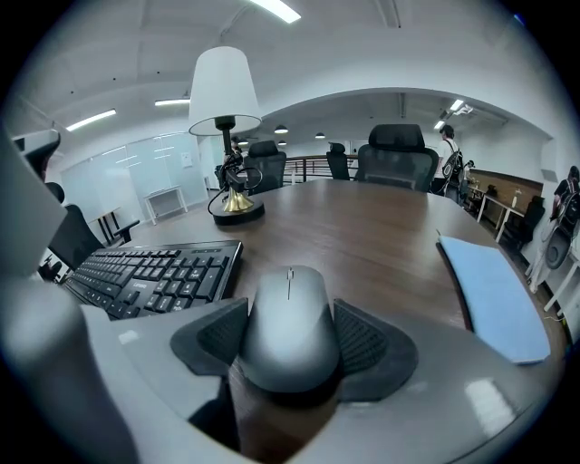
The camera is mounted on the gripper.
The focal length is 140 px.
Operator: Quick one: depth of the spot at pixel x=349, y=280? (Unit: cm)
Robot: 13.9 centimetres.
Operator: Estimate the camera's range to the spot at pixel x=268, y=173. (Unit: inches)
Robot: 60.5 inches.
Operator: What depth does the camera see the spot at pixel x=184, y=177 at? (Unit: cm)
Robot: 365.7 centimetres.
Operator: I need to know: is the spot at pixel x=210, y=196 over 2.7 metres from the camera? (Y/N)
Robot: Y.
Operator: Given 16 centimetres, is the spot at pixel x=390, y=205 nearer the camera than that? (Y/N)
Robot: N.
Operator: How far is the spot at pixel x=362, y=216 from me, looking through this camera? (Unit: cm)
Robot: 29.1 centimetres.
